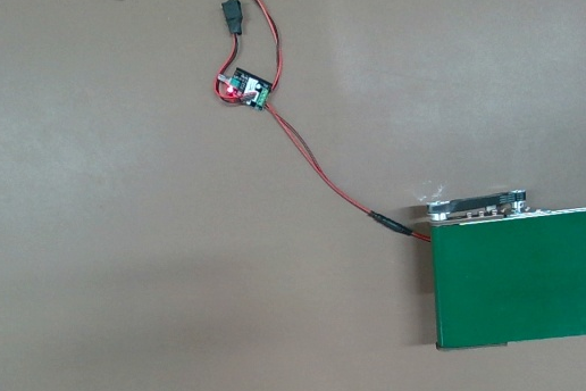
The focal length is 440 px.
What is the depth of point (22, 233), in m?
0.60
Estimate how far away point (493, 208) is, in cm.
51.4
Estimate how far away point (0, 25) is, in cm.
54.8
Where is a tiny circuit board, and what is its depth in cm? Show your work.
Position in the image: (251, 88)
Edges: (229, 80), (266, 97)
Apparent size = √((266 − 229)² + (97 − 80)²) = 41 px
Actual size ≈ 5.0 cm
Depth = focal length × actual size ÷ apparent size = 440 × 5.0 ÷ 41 = 53.7 cm
